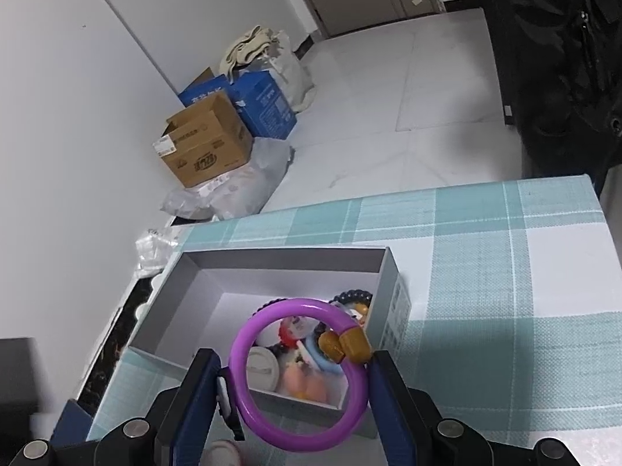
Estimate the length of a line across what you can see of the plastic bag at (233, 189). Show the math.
Actual size ≈ 42.6 cm
Edges: (188, 218), (292, 153)
Size in pixels = sqrt((292 - 188)^2 + (218 - 153)^2) = 123 px
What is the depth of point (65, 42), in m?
0.805
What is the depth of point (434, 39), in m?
1.474
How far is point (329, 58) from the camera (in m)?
1.853
